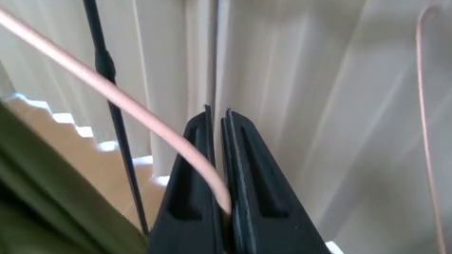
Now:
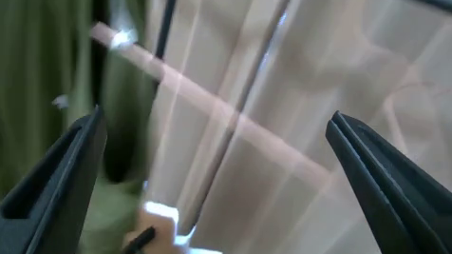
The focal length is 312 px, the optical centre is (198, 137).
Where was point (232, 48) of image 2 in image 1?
[182, 0]
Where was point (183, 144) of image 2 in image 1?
[171, 113]
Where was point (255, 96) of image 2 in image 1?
[224, 45]
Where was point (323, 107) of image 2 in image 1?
[299, 36]
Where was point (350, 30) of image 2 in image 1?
out of view
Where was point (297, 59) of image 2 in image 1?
out of view
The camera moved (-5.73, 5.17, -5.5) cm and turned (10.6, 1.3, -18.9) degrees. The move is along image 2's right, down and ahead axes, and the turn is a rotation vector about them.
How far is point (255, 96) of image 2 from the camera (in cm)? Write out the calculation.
Same point in image 1: (224, 45)
Lens distortion: small
Without the rotation = (224, 45) rotated by (-10.6, -1.3, 18.9) degrees = (234, 116)
Disparity in x = 234 - 255 = -21 px
Pixels from centre = 234 - 198 = 36 px
Depth = (focal length × move right - pixels from centre × move ahead) / disparity = (312 × (-5.73) - 36 × (-5.5)) / (-21) = (-1787.76 - (-198)) / (-21) = -1589.76 / (-21) = 75.7 cm
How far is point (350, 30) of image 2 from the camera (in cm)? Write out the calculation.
Same point in image 1: out of view, so can't triangulate
Estimated depth ≈ 58.4 cm
